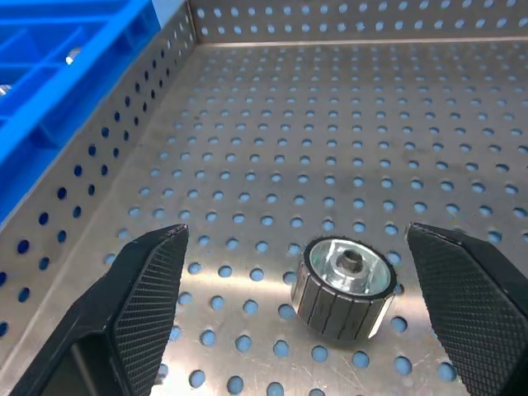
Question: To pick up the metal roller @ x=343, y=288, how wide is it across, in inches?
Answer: 1.8 inches wide.

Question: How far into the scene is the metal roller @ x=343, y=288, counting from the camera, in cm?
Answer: The camera is 15.1 centimeters from the metal roller @ x=343, y=288.

